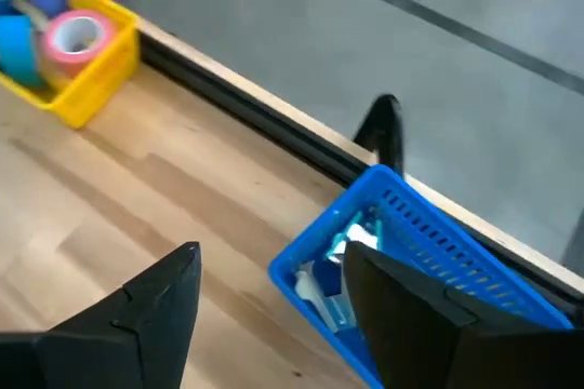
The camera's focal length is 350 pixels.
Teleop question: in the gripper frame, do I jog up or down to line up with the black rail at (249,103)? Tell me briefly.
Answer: Go up.
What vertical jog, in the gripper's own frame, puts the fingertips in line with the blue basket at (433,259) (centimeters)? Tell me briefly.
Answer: The gripper should go 8.0 cm down.
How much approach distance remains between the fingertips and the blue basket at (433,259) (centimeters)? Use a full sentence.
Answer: The forward offset of the blue basket at (433,259) from the gripper's fingertips along the gripper's pointing direction is 13.0 cm.
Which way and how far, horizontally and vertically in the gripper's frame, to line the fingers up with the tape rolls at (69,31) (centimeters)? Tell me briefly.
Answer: It's 16.2 cm left and 8.2 cm up.
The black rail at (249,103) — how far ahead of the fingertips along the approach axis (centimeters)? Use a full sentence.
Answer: Projected onto the approach axis, the distance from the fingertips to the black rail at (249,103) comes to 22.8 cm.
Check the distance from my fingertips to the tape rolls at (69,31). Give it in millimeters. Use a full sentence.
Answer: The tape rolls at (69,31) lies roughly 296 mm from the fingertips.
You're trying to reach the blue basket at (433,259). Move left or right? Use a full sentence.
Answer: To grasp the blue basket at (433,259), the jaws have to slide right.
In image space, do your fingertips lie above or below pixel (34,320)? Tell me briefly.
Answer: The fingertips appear above pixel (34,320) in the image.
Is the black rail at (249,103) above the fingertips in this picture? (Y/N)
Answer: Y.
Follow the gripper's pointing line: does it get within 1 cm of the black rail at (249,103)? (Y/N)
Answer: N
